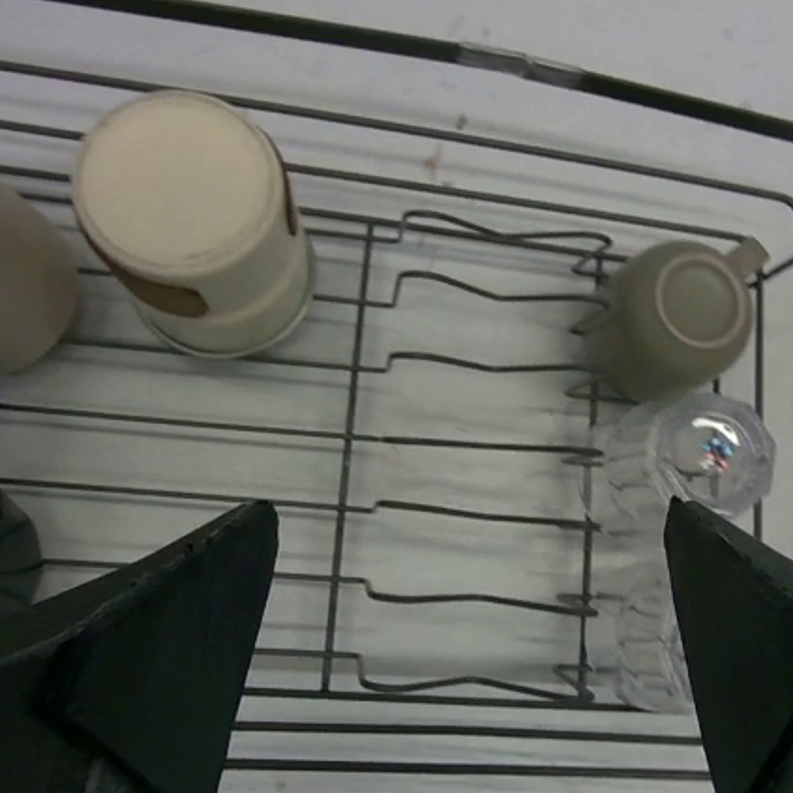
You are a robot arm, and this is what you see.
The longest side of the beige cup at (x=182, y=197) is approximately 10 cm.
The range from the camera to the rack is 34 cm.
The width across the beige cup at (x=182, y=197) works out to 6 cm.
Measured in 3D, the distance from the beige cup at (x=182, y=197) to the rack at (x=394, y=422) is 14 cm.
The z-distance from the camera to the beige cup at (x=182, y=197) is 23 cm.
